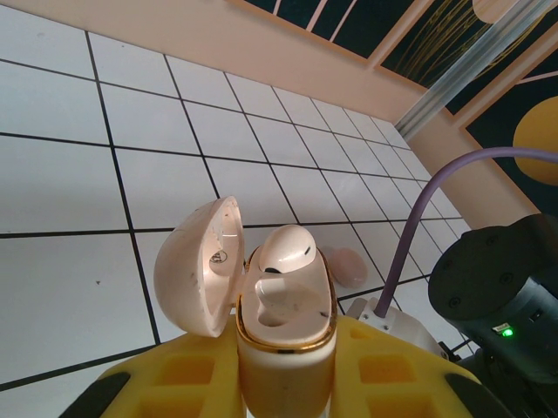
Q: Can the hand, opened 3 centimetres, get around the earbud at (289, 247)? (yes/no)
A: Yes.
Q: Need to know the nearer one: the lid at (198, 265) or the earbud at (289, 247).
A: The lid.
